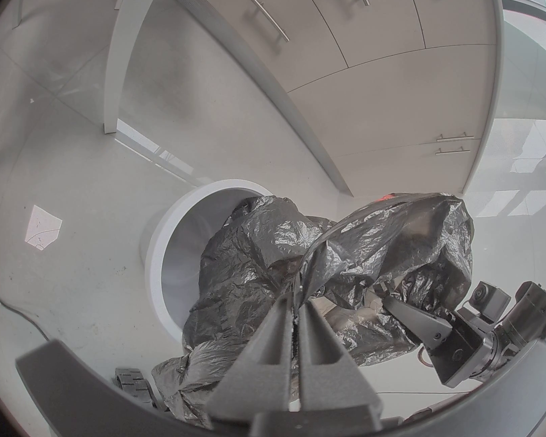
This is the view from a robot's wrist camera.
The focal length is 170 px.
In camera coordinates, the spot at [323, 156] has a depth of 85.5 cm.
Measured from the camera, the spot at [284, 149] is 68.2 cm away.
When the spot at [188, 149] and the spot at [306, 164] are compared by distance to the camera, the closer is the spot at [188, 149].
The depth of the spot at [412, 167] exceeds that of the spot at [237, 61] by 14.9 cm.
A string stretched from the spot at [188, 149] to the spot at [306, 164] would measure 58.1 cm.
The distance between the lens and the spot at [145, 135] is 31.4 cm.
